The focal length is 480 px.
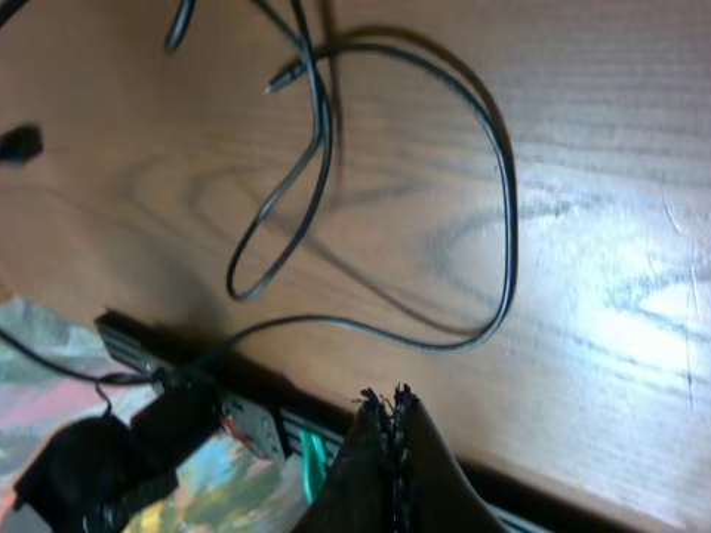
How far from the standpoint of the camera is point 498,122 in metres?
0.20

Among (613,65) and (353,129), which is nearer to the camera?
(613,65)

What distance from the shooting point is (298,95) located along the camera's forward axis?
0.26 metres

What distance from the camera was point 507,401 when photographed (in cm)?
27.8

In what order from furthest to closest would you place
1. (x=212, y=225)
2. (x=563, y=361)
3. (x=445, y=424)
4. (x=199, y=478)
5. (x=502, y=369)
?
(x=199, y=478)
(x=212, y=225)
(x=445, y=424)
(x=502, y=369)
(x=563, y=361)

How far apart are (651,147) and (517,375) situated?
0.14 meters

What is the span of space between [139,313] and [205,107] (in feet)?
0.98

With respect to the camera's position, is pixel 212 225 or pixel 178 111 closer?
pixel 178 111

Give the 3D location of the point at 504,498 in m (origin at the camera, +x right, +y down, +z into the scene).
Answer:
(0.098, 0.152, 0.311)

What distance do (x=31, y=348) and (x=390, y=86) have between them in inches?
35.86

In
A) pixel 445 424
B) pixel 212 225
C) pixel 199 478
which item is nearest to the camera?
pixel 445 424

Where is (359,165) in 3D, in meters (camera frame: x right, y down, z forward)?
(0.002, -0.055, 0.260)

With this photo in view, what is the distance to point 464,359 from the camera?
28.2 cm

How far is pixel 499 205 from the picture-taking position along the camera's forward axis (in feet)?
0.73

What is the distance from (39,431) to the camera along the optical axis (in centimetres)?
91.3

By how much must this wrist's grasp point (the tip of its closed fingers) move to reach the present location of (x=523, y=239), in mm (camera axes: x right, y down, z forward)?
(76, -47, 129)

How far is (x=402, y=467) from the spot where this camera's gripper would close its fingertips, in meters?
0.03

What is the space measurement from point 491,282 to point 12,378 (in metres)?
0.93

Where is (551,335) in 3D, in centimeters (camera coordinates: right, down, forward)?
(10.0, 3.5, 23.9)

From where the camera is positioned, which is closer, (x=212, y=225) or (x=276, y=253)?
(x=276, y=253)

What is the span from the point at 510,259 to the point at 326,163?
0.11m

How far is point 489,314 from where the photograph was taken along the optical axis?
25.6 centimetres

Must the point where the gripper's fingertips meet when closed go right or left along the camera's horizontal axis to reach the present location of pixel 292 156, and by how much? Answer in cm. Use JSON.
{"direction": "left", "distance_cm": 4.0}

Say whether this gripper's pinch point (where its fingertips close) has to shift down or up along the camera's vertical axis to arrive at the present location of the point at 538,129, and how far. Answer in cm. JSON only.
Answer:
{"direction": "up", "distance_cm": 9.1}

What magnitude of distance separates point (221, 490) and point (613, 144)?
57.53 inches

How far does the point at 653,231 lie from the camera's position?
0.616ft

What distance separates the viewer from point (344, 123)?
252 mm
